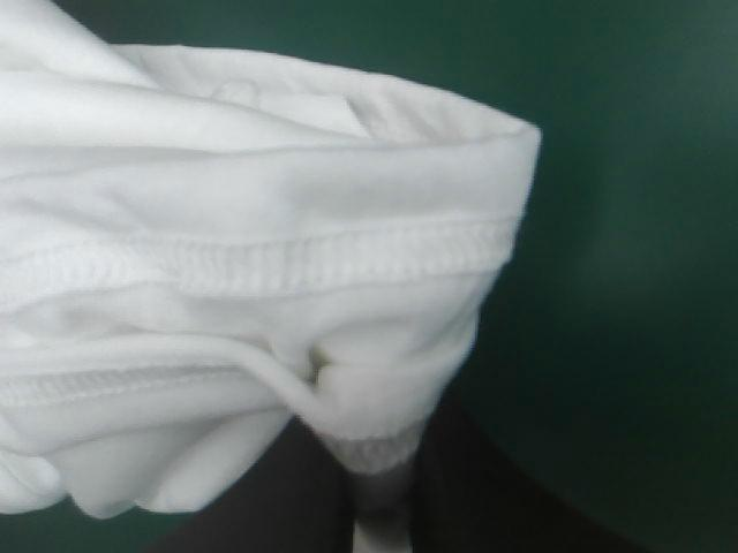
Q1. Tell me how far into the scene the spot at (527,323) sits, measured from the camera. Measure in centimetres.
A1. 11.8 centimetres

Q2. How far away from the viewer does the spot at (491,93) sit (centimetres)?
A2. 11.6 centimetres

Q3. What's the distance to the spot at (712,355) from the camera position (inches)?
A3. 3.9 inches

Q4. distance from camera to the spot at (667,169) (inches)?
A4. 4.0 inches

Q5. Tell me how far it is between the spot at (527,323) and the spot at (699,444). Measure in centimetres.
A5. 3.6 centimetres

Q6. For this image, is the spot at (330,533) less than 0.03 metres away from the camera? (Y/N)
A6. N

